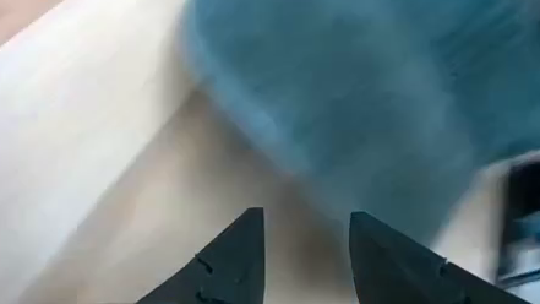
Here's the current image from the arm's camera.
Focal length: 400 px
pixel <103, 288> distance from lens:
12.6cm
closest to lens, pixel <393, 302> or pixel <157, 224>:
pixel <393, 302>
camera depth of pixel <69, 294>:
12.0cm
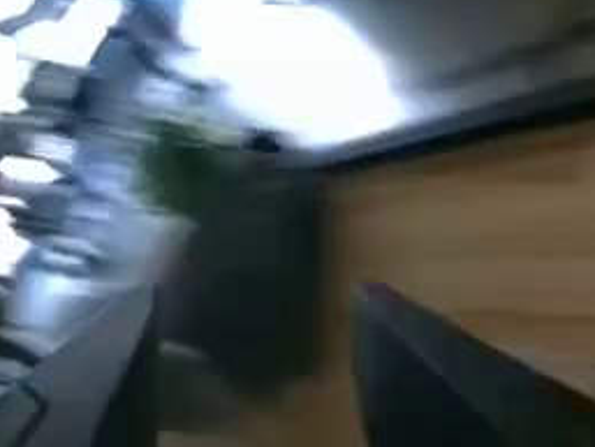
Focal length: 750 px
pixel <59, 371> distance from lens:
7.5cm
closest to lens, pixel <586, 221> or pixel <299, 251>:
pixel <586, 221>
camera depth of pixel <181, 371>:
57.8cm
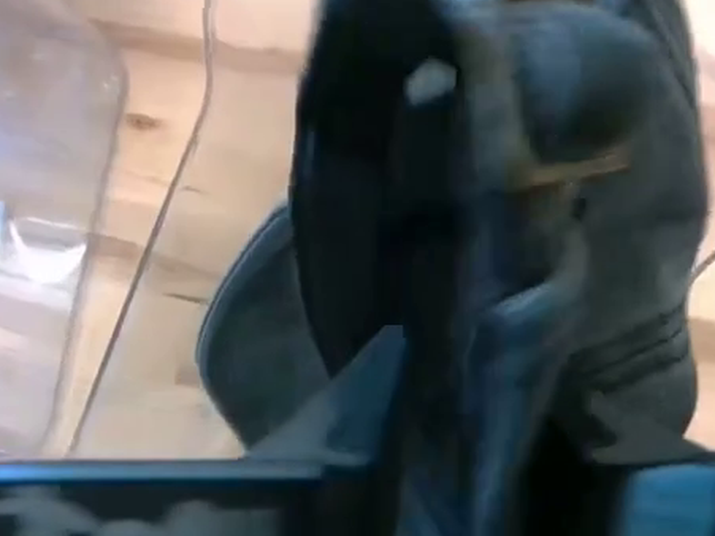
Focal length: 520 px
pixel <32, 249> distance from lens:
29.2cm
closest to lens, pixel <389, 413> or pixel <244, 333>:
pixel <389, 413>
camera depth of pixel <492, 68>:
7.5cm
